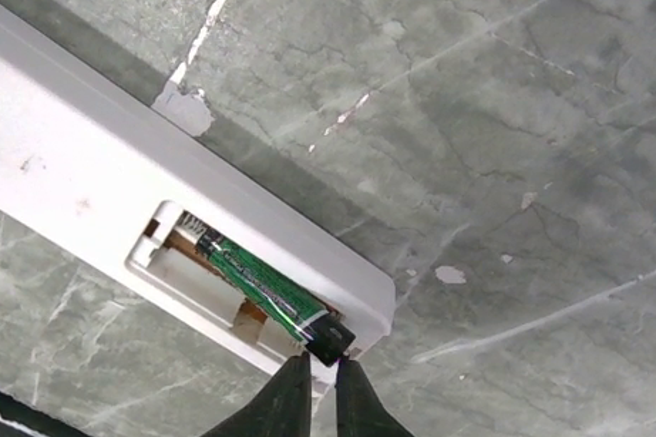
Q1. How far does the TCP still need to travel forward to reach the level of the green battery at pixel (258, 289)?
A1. About 1 centimeter

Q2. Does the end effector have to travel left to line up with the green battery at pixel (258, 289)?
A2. Yes

